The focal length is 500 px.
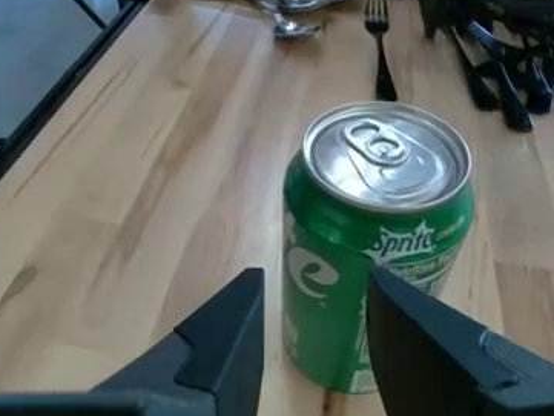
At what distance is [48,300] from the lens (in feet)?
0.87

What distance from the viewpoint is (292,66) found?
43.1cm

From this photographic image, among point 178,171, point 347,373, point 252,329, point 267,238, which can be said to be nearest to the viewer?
point 252,329

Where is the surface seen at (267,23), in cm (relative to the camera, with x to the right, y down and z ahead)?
(-0.9, -18.0, 48.4)

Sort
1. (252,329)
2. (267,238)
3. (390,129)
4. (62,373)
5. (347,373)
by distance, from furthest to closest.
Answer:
(267,238)
(62,373)
(347,373)
(390,129)
(252,329)

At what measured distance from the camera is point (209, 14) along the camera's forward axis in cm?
49.7

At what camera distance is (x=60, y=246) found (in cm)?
29.0

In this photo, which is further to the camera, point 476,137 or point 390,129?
point 476,137

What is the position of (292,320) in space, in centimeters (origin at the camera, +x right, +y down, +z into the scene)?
(0.6, 4.6, 20.6)

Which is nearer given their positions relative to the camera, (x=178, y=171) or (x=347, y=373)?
(x=347, y=373)

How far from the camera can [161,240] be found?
295mm

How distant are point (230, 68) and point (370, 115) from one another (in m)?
0.28

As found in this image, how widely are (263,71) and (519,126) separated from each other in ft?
0.68

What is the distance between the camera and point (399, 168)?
0.515 ft

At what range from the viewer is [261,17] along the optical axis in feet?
1.61

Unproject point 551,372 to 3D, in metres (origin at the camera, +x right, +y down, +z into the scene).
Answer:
(0.035, 0.021, 0.064)

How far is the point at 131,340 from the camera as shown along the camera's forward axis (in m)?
0.25

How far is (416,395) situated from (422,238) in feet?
0.25

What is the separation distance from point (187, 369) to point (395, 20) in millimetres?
491

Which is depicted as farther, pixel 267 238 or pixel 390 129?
pixel 267 238

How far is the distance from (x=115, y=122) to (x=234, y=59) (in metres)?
0.12

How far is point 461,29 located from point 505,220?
0.24m

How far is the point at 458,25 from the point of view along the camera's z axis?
0.46 metres
